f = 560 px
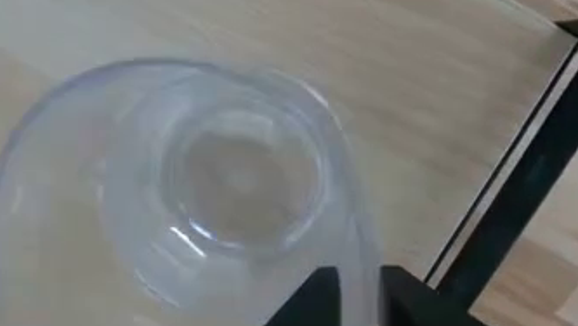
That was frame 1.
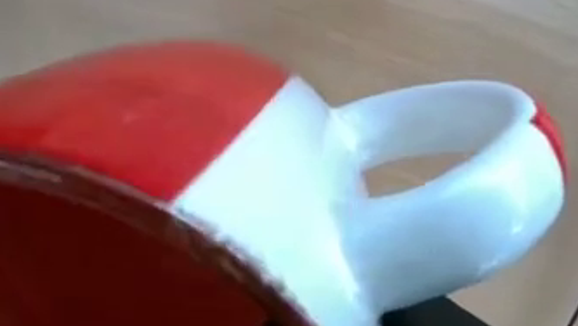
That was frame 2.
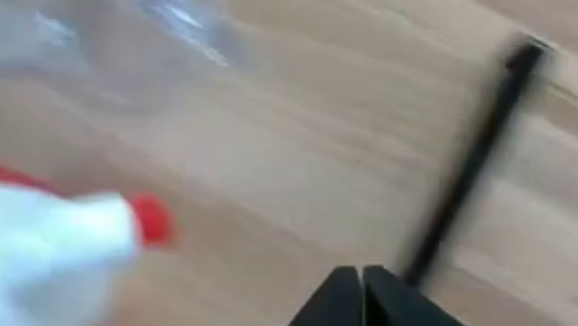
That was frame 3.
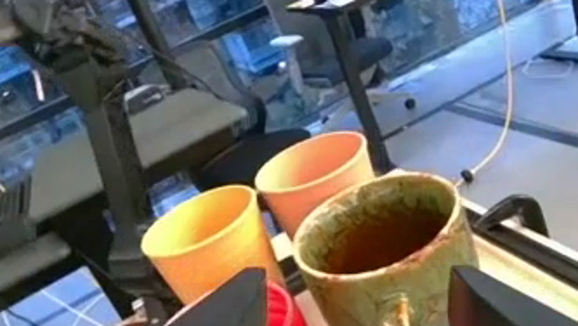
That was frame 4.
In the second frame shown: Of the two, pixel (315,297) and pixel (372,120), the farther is pixel (372,120).
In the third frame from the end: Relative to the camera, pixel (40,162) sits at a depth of 6.6 cm.
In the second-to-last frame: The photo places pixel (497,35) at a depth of 34.2 cm.
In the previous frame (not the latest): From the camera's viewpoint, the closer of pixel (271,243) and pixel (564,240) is pixel (271,243).
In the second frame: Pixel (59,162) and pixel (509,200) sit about 6.0 cm from each other.
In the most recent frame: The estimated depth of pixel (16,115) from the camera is 349.1 cm.
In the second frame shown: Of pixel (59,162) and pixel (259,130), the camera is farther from pixel (259,130).
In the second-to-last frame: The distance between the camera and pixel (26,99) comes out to 22.7 cm.
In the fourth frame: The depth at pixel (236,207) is 41.5 cm.
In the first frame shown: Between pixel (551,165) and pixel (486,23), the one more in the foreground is pixel (551,165).
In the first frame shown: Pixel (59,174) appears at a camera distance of 18.2 cm.
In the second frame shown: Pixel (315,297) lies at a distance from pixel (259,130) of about 2.7 cm.
